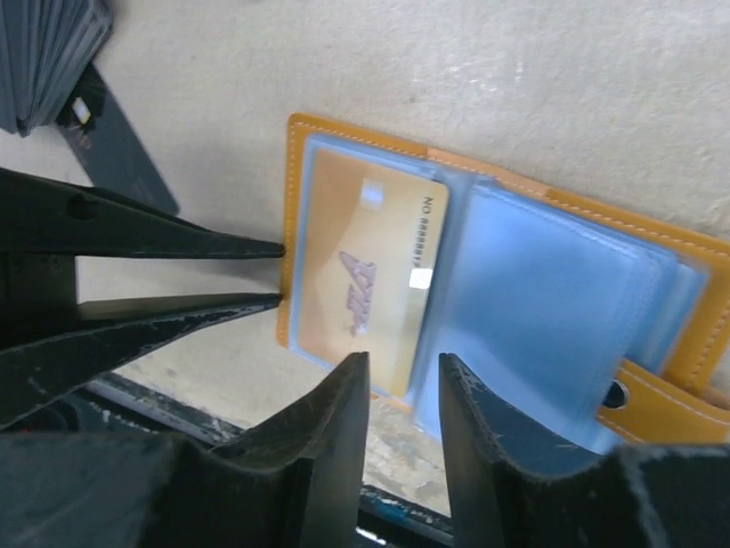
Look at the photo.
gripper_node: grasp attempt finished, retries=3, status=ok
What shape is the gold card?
The gold card is a rectangle with rounded corners.

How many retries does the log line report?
3 retries

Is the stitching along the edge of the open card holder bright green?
No, the stitching is a pale, light colour, not bright green.

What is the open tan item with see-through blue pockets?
A card holder

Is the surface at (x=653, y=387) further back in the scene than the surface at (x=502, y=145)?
no

